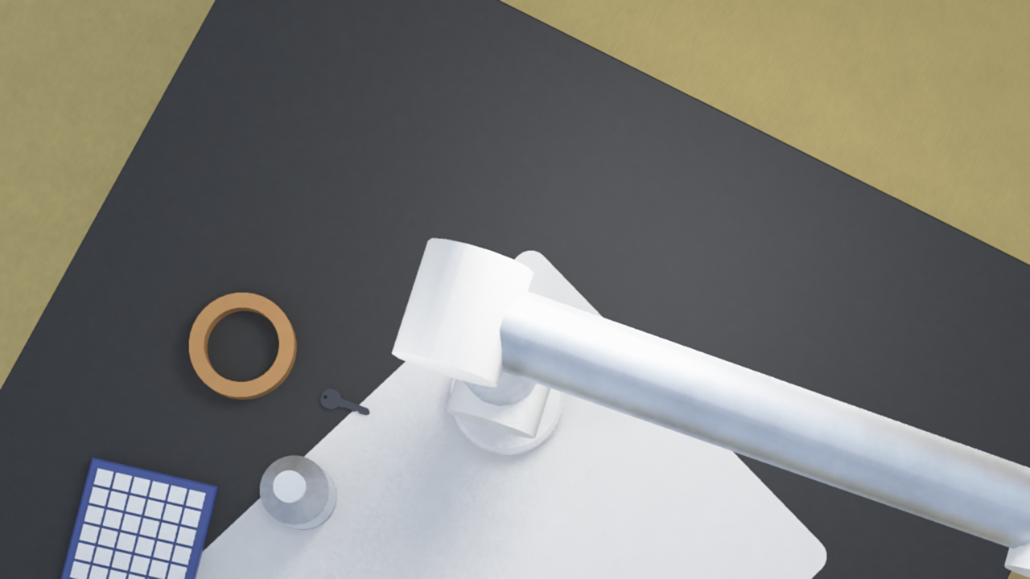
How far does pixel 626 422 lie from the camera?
2.388 metres

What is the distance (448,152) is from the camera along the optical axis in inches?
95.76

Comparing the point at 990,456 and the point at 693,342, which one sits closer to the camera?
the point at 990,456

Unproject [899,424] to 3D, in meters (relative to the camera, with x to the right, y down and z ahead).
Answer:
(0.307, 0.108, 1.890)

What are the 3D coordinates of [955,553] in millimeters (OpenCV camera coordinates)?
(441, 265, 2366)

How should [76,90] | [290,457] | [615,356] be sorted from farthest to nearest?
[76,90], [290,457], [615,356]

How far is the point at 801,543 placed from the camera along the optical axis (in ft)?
7.770

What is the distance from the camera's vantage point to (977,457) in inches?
74.40

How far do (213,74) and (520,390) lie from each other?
0.559 metres

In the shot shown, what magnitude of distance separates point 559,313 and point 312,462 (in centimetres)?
51.2

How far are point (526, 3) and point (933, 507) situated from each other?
136.7 cm

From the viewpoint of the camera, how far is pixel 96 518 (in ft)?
7.744

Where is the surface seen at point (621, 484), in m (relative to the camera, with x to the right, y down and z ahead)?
(0.107, 0.196, 2.379)

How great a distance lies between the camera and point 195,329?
7.814ft

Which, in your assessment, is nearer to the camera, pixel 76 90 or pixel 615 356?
pixel 615 356

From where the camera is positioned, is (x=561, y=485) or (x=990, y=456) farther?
(x=561, y=485)

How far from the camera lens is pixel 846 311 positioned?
7.888 feet

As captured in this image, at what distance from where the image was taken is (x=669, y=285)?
240.9 cm

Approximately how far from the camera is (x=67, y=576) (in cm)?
235.5

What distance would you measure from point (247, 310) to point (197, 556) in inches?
9.98

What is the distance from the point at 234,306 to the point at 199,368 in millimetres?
71

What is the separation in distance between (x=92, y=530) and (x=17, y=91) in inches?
35.68

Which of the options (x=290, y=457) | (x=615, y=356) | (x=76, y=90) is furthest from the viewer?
(x=76, y=90)
